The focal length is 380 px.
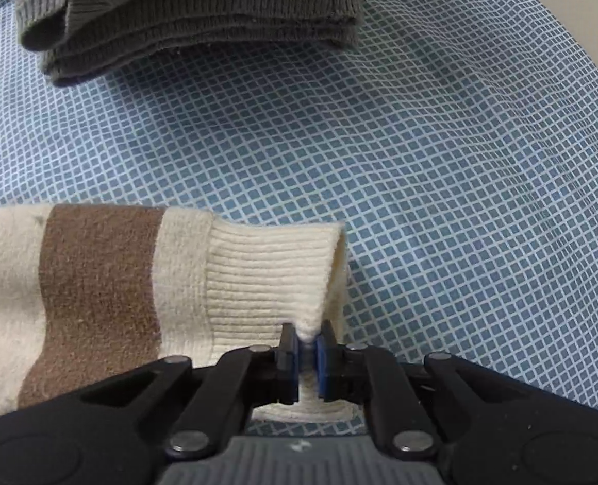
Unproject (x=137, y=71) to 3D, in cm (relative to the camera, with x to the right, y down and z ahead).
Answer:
(-10.4, -11.2, 21.5)

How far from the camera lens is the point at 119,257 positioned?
0.144 metres

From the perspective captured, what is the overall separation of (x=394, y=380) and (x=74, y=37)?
0.628ft

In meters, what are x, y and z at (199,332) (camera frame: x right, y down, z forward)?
(-0.038, 0.034, 0.140)

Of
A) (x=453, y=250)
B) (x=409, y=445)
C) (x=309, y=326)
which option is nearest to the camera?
(x=409, y=445)

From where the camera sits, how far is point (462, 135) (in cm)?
20.1

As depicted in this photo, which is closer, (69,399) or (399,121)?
(69,399)

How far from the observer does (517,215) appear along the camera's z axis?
0.186 meters

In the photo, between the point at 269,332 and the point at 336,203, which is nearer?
the point at 269,332

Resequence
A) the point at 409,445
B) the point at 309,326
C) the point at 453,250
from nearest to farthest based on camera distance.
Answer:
the point at 409,445 < the point at 309,326 < the point at 453,250

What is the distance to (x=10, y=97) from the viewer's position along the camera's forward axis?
21.6 cm

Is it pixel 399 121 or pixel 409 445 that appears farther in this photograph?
pixel 399 121

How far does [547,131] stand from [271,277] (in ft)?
0.663

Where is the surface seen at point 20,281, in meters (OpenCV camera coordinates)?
(-0.129, 0.017, 0.144)

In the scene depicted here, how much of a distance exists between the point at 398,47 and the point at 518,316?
177 mm

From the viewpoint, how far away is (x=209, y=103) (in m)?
0.205

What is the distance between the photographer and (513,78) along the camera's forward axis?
21.4 centimetres

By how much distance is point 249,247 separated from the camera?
0.139 metres

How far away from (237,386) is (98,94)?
217 millimetres

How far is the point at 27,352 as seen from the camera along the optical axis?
144 mm

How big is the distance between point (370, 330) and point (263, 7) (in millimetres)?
161

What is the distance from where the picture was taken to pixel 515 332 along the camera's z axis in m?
0.170

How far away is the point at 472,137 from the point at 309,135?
0.095m
